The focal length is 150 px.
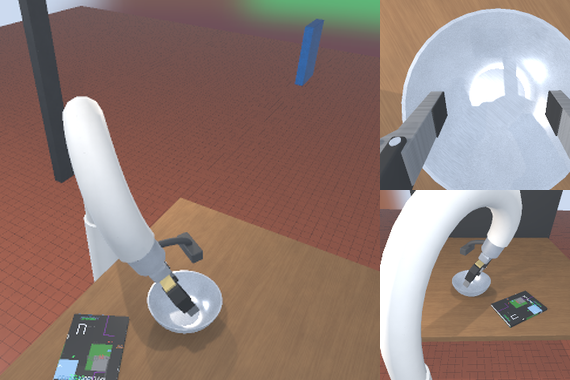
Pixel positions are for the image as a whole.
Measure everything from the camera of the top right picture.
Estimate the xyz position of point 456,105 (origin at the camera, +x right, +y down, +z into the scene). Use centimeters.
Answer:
(-1.9, 1.0, 17.6)

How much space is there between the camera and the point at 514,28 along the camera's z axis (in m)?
0.134

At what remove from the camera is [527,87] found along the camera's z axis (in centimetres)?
16.8

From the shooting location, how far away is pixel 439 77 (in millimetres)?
159

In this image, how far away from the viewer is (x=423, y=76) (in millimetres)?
145

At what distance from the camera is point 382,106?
0.196 m

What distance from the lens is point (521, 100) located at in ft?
0.562

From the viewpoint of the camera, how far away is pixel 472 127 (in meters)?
0.178

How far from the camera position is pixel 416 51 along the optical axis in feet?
0.612

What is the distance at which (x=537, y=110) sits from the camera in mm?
165
